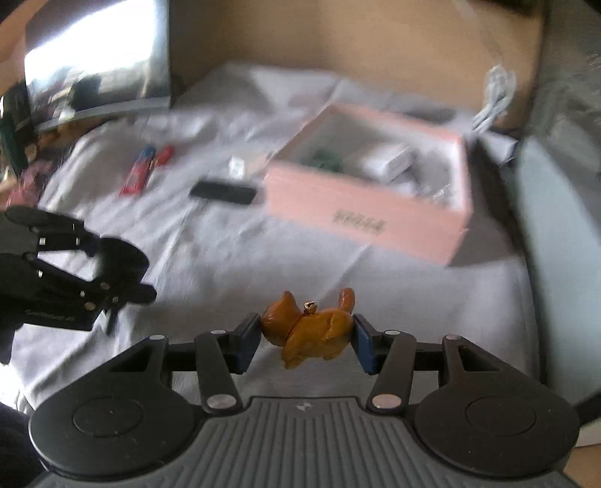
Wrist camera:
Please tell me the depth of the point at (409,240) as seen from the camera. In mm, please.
Roughly 255 millimeters from the viewpoint.
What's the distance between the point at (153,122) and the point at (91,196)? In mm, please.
The distance is about 207 millimeters.
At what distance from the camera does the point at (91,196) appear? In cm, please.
Estimated at 34 centimeters.
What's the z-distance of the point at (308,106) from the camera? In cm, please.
It's about 39 centimeters away.
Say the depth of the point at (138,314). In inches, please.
It's roughly 8 inches from the lens.
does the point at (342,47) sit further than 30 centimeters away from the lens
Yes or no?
Yes
